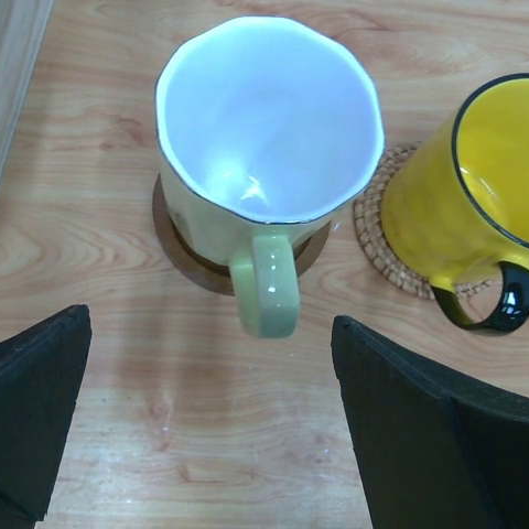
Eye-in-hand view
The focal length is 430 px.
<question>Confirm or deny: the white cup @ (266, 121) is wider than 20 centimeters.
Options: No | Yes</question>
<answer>No</answer>
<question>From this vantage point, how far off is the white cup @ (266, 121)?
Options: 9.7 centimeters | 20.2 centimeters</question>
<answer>20.2 centimeters</answer>
